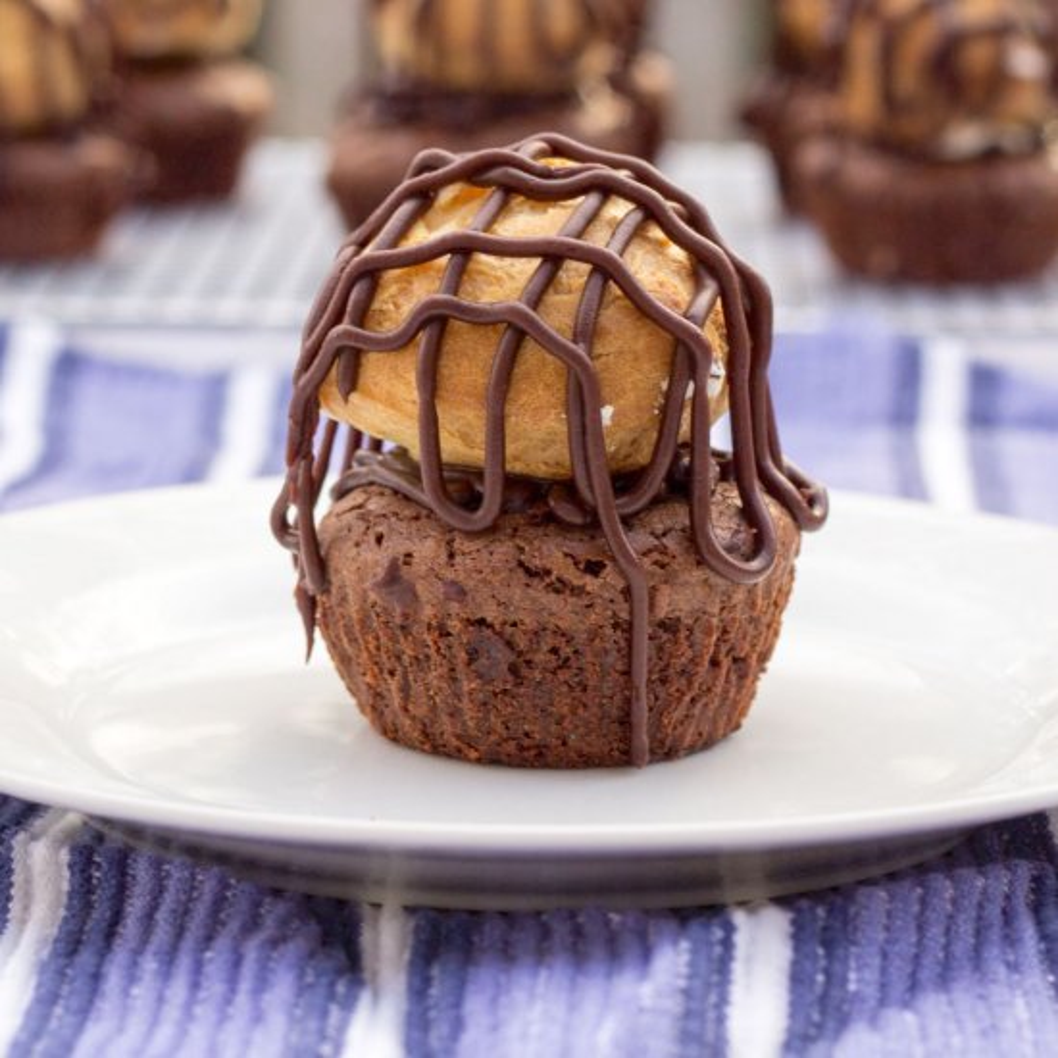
**Question:** To pick up the brownie cupcake near (539,464), how wide is it across? Round it.
**Answer:** 7 cm

**Question:** Can I get the width of the chocolate drizzle near (585,401)? Round it.
**Answer:** 8 cm

**Question:** depth from camera for the chocolate drizzle near (585,401)
Round it.
**Answer:** 51 cm

